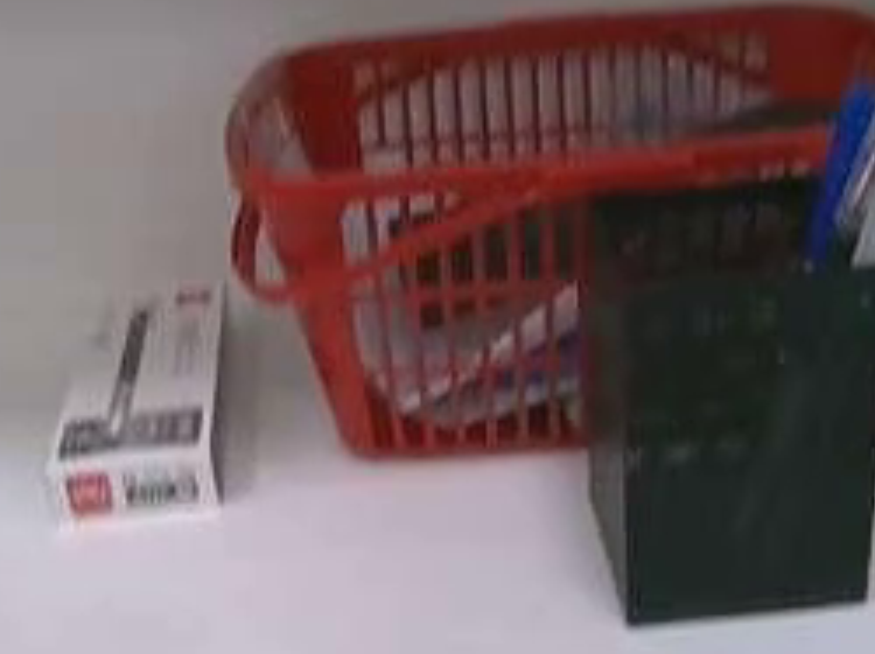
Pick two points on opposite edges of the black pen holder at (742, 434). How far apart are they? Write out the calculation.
True size ≈ 12.5 cm
Edge pixels: (731, 192), (751, 611)
Size in pixels = sqrt((751 - 731)^2 + (611 - 192)^2) = 419 px
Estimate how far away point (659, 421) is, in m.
0.369
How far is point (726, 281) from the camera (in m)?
0.349
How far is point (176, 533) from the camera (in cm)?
46.8
